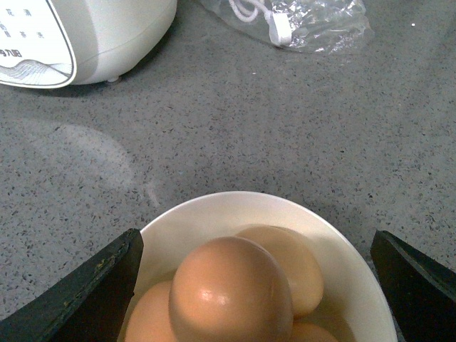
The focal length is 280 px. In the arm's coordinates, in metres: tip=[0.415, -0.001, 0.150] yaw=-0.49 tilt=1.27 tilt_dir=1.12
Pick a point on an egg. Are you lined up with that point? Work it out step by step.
Egg: at (230, 296)
Spot straight below the gripper: (255, 305)
Error right in the image ≈ -0.007 m
Error up in the image ≈ -0.024 m (measured parallel to the ground, though from here the point appears above the landing spot)
Image right, in the arm's axes = (cos(yaw), sin(yaw)) = (cos(-0.49), sin(-0.49)) = (0.882, -0.471)
Image up, in the arm's axes = (-sin(yaw), cos(yaw)) = (0.471, 0.882)
Move = error right × image right + error up × image up = -0.007 × (0.882, -0.471) + (-0.024) × (0.471, 0.882) = (-0.017, -0.018) m
New position = tip + move = (0.415, -0.001) + (-0.017, -0.018) = (0.398, -0.019) m
Distance to move = √((-0.017)² + (-0.018)²) = 0.025 m
Lined up (within 0.02 m)? 0.025 ≥ 0.02, so no
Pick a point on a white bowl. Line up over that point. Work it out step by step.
White bowl: at (353, 310)
Spot straight below the gripper: (255, 305)
Error right in the image ≈ 0.041 m
Error up in the image ≈ -0.013 m
Image right, in the arm's axes = (cos(yaw), sin(yaw)) = (cos(-0.49), sin(-0.49)) = (0.882, -0.471)
Image up, in the arm's axes = (-sin(yaw), cos(yaw)) = (0.471, 0.882)
Move = error right × image right + error up × image up = 0.041 × (0.882, -0.471) + (-0.013) × (0.471, 0.882) = (0.030, -0.031) m
New position = tip + move = (0.415, -0.001) + (0.030, -0.031) = (0.445, -0.032) m
Distance to move = √(0.030² + (-0.031)²) = 0.043 m
Lined up before the move (within 0.02 m)? 0.043 ≥ 0.02, so no
